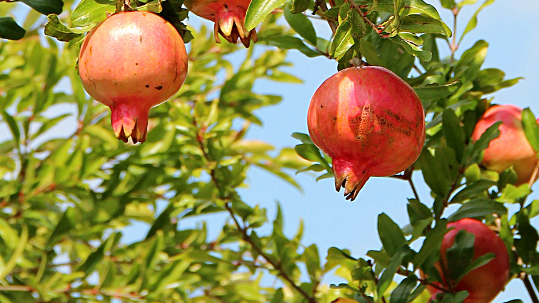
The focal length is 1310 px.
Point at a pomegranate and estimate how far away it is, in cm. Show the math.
Pixel: (133, 67)
Opposite edges: (124, 140), (139, 11)
Size in pixels = sqrt((139 - 124)**2 + (140 - 11)**2) = 130 px
Physical size ~ 9.6 cm
Depth = focal length * physical size / size in pixels = 1310 * 9.6 / 130 = 96.7 cm
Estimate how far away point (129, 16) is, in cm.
97.0
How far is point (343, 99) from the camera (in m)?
0.962
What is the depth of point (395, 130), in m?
0.969
